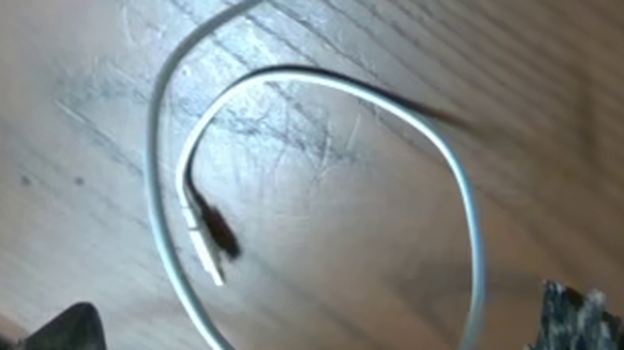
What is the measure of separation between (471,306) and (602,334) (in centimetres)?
15.2

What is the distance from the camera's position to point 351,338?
10.08 inches

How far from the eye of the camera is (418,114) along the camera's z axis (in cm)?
19.5

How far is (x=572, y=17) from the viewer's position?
0.549 ft

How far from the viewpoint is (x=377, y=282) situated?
0.236 metres

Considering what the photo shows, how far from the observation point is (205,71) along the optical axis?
207 mm

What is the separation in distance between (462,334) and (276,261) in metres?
0.071

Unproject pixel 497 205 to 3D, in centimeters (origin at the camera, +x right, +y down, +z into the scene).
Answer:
(5.7, 0.9, 20.5)

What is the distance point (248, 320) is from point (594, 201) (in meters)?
0.139

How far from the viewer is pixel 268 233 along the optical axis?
238mm

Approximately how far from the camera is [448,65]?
0.184 metres

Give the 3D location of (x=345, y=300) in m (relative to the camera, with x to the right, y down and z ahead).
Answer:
(0.012, 0.046, 0.245)

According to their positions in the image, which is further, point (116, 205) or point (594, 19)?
point (116, 205)

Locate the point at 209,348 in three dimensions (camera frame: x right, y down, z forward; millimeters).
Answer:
(-43, 73, 283)

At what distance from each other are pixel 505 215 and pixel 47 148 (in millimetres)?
166

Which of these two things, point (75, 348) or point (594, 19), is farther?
point (594, 19)

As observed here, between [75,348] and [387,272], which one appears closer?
[75,348]

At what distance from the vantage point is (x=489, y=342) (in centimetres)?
23.8

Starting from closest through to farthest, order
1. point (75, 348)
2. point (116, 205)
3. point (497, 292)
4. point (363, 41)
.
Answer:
1. point (75, 348)
2. point (363, 41)
3. point (497, 292)
4. point (116, 205)

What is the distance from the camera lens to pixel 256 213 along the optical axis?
23.4 centimetres

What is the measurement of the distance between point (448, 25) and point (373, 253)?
87 mm

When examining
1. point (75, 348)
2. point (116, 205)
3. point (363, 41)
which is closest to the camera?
point (75, 348)

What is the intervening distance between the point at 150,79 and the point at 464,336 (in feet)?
0.464
